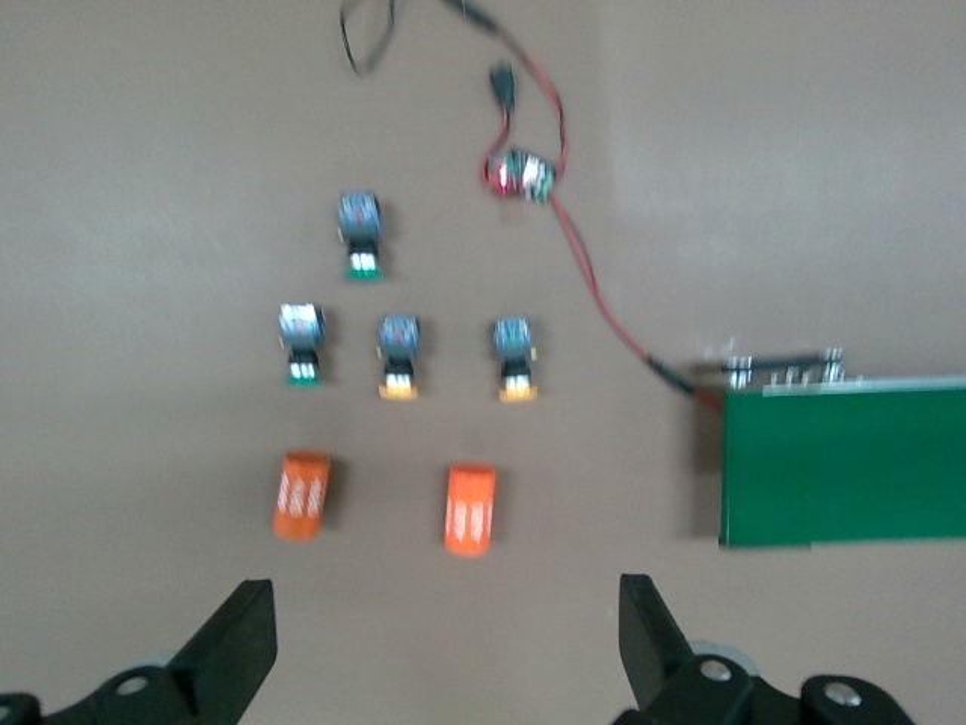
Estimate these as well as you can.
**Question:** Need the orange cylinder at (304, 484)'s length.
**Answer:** 9.0 centimeters

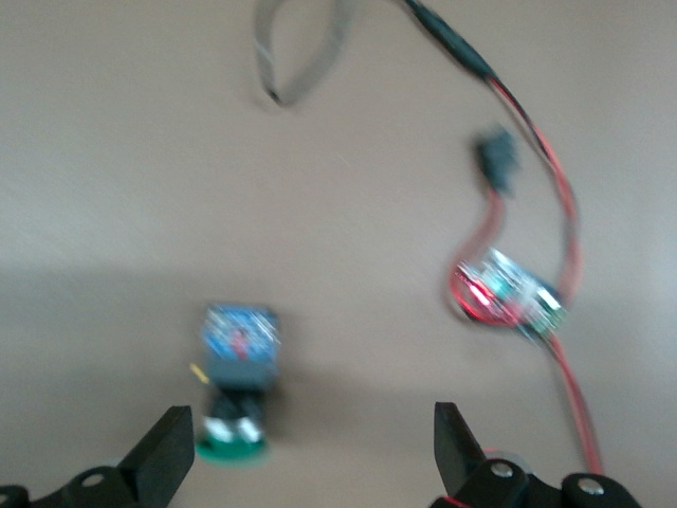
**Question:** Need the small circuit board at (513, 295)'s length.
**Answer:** 6.7 centimeters

